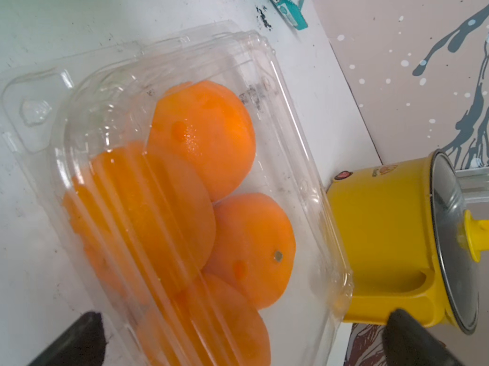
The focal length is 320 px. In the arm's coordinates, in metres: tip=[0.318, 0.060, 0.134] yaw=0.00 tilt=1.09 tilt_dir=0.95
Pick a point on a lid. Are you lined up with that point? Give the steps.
Lid: at (465, 235)
Spot straight below the gripper: (82, 297)
Gap right in the picture ≈ 0.300 m
Gap up in the picture ≈ 0.045 m
Picture right, in the arm's axes = (cos(yaw), sin(yaw)) = (cos(0.00), sin(0.00)) = (1.000, 0.000)
Picture up, in the arm's axes = (-sin(yaw), cos(yaw)) = (0.000, 1.000)
Move = gap right · picture right + gap up · picture up = 0.300 · (1.000, 0.000) + 0.045 · (0.000, 1.000) = (0.300, 0.045) m
Goal = tip + move = (0.318, 0.060) + (0.300, 0.045) = (0.618, 0.105) m
Length of the move = √(0.300² + 0.045²) = 0.303 m
Lined up (within 0.02 m)? 0.303 ≥ 0.02, so no
